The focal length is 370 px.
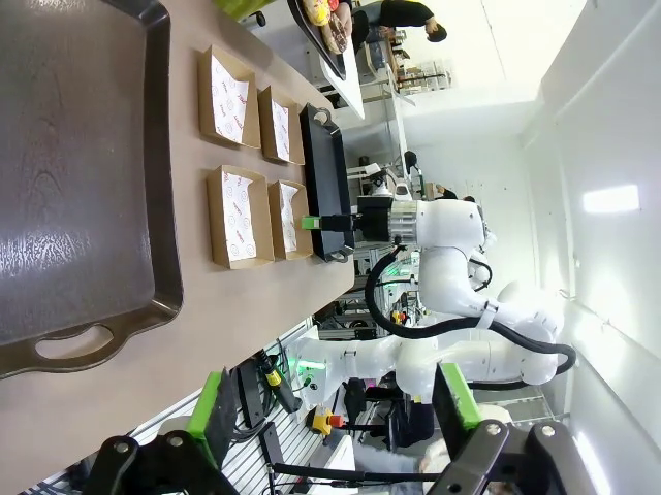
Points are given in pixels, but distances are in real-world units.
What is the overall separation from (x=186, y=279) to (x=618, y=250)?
280.6cm

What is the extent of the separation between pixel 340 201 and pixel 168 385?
0.79 m

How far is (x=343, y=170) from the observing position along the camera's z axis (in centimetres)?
110.0

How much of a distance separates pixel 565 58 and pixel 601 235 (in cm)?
152.3

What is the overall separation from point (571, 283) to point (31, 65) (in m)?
3.84

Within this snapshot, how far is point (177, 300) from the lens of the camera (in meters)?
0.39

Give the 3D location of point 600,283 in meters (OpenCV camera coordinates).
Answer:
(2.154, 0.241, 2.430)

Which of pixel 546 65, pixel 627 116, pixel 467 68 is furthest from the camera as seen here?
pixel 467 68

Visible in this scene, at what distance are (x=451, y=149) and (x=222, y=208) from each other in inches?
169.51

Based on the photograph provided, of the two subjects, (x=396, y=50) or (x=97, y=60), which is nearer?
(x=97, y=60)

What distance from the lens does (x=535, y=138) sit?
142.20 inches

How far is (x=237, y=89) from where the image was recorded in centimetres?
58.1

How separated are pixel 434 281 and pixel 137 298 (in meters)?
0.49

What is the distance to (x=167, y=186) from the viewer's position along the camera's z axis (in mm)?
382

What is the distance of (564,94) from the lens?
263.1 centimetres

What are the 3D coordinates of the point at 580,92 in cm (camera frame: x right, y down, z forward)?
(198.9, -127.4, 229.9)

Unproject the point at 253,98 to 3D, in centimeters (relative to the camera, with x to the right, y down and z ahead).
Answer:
(-13.6, -27.6, 62.0)

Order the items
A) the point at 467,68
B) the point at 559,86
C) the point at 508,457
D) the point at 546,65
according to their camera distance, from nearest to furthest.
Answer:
the point at 508,457, the point at 559,86, the point at 546,65, the point at 467,68

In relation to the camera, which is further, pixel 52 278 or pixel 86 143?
pixel 86 143

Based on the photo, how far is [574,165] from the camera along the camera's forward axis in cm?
273.2

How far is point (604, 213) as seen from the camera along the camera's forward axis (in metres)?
2.29

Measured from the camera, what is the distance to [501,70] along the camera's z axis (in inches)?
135.88

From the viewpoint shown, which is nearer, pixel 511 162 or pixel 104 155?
pixel 104 155
